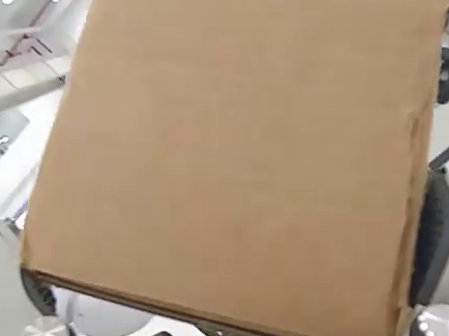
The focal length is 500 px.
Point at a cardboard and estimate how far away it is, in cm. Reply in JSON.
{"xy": [238, 155], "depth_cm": 9.8}
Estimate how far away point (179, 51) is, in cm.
10.5
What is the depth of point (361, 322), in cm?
8.7
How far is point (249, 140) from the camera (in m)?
0.098
